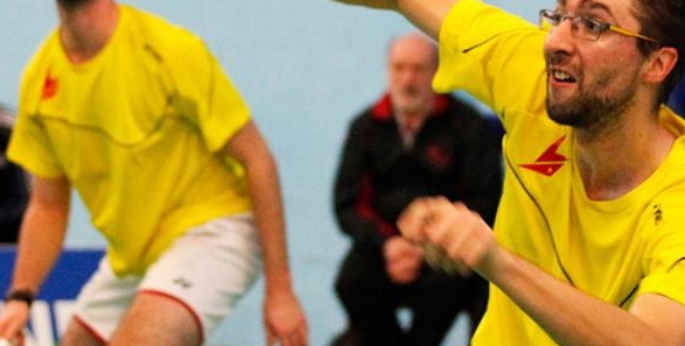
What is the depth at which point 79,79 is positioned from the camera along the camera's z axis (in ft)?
33.4

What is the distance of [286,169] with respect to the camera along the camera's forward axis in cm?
2011

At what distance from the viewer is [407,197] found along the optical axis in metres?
15.6

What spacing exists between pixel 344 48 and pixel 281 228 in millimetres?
9617

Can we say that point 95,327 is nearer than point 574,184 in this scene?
No

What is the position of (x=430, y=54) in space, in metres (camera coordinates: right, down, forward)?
(0.39, -0.53, 15.41)

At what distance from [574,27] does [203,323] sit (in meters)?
2.87

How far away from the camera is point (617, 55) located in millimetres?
7189

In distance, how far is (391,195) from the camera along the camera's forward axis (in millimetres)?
15650

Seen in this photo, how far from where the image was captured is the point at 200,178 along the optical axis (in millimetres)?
10271

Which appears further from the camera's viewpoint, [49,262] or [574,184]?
[49,262]

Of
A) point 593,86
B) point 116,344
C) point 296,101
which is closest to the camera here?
point 593,86

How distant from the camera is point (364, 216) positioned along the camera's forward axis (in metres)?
15.6

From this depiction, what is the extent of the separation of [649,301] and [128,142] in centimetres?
370

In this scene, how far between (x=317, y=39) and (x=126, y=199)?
968 centimetres

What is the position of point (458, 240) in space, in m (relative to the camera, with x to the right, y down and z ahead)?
(0.20, 0.12, 6.09)

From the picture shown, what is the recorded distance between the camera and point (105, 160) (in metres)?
10.2

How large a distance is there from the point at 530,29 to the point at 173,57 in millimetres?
2609

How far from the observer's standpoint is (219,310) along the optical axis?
390 inches

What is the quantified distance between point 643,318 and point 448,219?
59 cm

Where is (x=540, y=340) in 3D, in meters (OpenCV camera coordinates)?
(0.43, 0.36, 7.45)

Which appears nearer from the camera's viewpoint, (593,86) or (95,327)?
(593,86)

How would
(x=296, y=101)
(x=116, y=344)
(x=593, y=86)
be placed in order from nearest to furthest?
1. (x=593, y=86)
2. (x=116, y=344)
3. (x=296, y=101)
